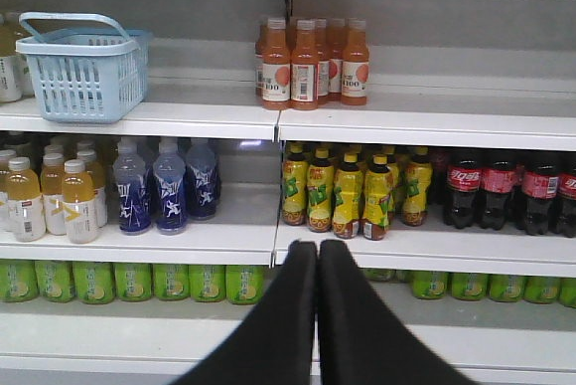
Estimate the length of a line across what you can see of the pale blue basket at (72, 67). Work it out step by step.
True span ≈ 24.6 cm
Edges: (29, 66), (147, 70)
Apparent span = √((147 − 29)² + (70 − 66)²) = 118 px
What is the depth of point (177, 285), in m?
1.338
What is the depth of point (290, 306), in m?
0.085
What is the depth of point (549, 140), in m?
0.905
